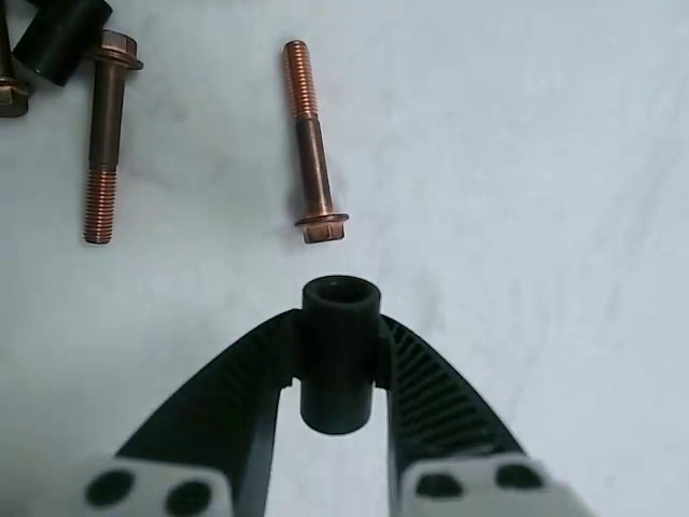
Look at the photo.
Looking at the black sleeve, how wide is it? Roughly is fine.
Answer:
2 cm
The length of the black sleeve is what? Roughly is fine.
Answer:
4 cm
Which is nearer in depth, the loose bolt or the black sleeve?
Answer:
the black sleeve
